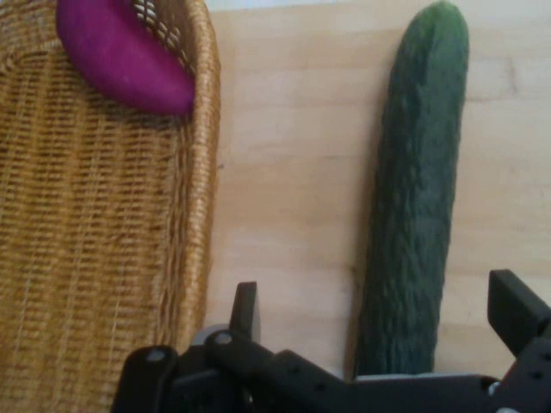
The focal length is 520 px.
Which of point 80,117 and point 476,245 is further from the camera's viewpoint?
point 80,117

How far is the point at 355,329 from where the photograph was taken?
26.4 centimetres

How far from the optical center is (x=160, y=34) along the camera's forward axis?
0.331 m

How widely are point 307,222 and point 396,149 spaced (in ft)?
0.208

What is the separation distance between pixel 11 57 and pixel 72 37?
0.077 metres

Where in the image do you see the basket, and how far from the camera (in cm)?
(87, 259), 29.8 cm

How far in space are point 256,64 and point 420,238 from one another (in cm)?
15.2

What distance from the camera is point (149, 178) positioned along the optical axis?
0.305 meters

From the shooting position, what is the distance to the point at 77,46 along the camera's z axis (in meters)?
0.296

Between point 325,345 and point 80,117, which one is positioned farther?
point 80,117

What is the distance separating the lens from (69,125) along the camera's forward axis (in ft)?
1.071

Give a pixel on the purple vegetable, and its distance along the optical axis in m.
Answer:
(121, 55), 0.291 m

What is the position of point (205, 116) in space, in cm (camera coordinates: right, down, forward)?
(-3.1, -4.0, 23.1)

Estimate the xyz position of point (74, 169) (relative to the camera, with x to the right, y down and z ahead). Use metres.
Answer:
(-0.122, -0.022, 0.317)

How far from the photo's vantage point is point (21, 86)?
0.341m

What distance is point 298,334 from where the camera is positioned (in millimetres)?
268

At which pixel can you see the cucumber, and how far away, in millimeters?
(422,171), 244 millimeters

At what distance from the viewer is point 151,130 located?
31.5 cm

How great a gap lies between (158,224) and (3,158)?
11.5 centimetres
